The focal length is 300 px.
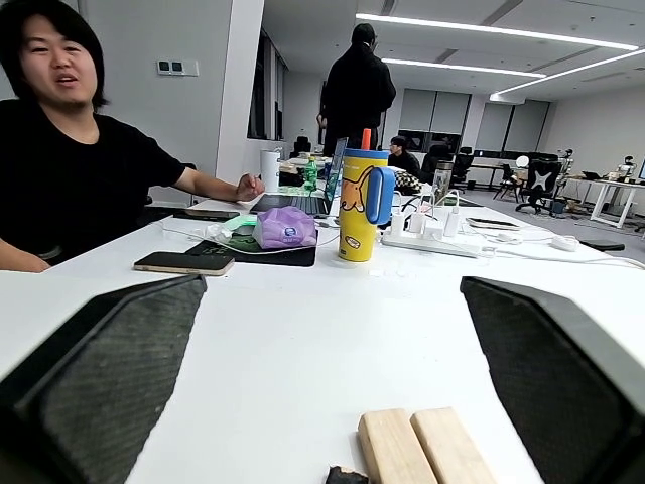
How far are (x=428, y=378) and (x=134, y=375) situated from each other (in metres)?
0.29

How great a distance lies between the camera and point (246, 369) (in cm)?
29.5

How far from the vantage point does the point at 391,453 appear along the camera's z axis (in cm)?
20.3

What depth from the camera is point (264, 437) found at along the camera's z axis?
228mm

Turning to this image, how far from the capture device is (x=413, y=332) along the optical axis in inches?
14.87

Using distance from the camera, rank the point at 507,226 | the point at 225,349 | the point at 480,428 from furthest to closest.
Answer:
the point at 507,226 > the point at 225,349 > the point at 480,428

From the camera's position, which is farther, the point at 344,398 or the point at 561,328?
the point at 344,398

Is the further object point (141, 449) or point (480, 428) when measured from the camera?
point (480, 428)

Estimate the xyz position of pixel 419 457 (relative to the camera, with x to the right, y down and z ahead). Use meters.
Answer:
(0.059, 0.127, 0.200)

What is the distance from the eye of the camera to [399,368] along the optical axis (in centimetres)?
31.3

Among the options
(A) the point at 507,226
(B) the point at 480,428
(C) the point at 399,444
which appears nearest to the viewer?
(C) the point at 399,444

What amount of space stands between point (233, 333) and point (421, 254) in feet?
1.56

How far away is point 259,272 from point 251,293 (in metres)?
0.08

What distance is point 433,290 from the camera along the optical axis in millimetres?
500

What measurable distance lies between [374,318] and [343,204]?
269mm

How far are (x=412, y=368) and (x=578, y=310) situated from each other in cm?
27.1

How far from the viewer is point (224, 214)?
2.859 ft

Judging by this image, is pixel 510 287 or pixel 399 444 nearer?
pixel 510 287

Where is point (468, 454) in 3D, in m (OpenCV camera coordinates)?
(0.094, 0.129, 0.206)

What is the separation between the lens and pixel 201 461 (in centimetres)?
20.7

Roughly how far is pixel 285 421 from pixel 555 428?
0.22 m

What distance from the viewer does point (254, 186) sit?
1.02 metres

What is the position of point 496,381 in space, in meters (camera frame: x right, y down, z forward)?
(0.043, 0.030, 0.079)
